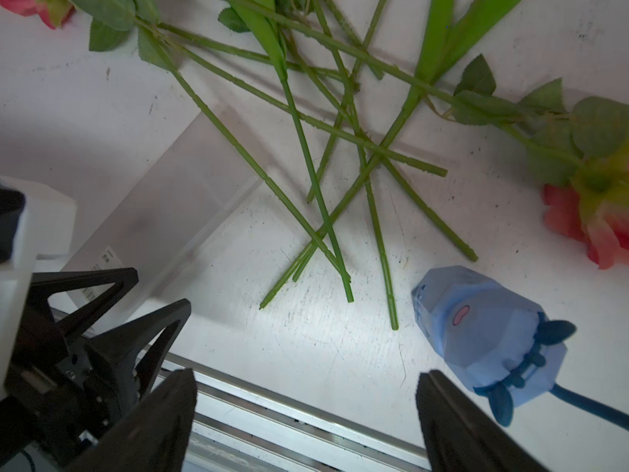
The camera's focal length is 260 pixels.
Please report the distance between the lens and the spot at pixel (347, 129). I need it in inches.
9.1 in.

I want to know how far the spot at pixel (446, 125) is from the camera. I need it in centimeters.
22.2 cm.

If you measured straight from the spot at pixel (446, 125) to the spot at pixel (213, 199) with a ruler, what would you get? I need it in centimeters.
21.7 cm.

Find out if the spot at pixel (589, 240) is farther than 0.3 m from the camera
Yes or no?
No.

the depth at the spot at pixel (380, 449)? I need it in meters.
0.244 m.

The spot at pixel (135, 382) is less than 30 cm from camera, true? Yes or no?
Yes.

